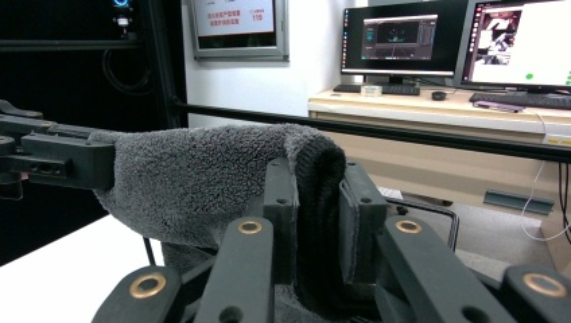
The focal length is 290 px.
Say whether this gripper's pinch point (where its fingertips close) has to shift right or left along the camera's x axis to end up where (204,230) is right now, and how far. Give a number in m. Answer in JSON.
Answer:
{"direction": "left", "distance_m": 0.046}

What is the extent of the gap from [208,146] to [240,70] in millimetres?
1591

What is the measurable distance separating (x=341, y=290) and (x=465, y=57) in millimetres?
1659

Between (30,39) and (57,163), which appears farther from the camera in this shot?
(30,39)

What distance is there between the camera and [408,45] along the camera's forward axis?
1.535m

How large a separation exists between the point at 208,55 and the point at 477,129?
4.586 ft

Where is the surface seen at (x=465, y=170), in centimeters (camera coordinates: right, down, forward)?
(76.4, 3.8, 123.2)

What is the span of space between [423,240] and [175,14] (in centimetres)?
173.9

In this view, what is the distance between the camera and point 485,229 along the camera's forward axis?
1627 millimetres

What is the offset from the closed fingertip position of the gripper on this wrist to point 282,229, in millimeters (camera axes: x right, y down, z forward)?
(-10, 11, -38)

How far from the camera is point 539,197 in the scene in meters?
1.106

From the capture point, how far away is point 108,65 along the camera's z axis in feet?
4.680

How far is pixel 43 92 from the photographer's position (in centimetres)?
123.6

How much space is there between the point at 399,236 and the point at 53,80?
161.2 cm

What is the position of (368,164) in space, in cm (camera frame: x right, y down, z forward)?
(41.8, 1.8, 146.9)

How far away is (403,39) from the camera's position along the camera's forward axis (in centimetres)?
154.0

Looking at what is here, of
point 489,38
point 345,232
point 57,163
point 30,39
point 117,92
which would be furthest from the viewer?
point 117,92

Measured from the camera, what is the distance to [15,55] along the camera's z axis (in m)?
1.132

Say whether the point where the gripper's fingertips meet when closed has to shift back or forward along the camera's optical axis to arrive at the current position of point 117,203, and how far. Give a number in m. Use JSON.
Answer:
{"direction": "forward", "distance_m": 0.040}

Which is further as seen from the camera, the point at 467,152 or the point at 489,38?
the point at 489,38

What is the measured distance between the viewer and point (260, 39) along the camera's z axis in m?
1.480

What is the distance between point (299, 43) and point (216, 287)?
4.829 ft

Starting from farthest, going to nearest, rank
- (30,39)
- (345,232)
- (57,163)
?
(30,39)
(57,163)
(345,232)

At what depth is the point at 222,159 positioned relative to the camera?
0.118 meters

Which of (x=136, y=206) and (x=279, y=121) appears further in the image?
(x=279, y=121)

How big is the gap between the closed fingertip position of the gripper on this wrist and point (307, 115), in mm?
1417

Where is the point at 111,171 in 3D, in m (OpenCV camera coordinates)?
(-0.088, 0.005, 0.147)
